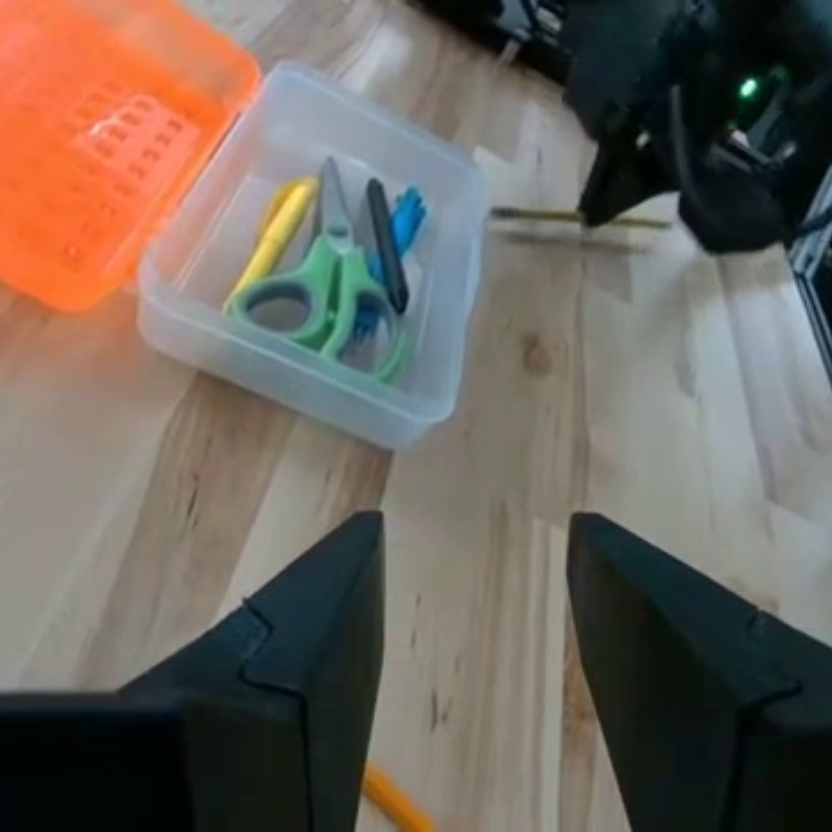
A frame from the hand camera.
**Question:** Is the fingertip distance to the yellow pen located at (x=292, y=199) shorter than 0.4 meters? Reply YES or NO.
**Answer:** YES

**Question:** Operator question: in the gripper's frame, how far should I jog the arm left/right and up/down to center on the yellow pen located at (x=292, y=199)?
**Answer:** left by 0.074 meters, up by 0.033 meters

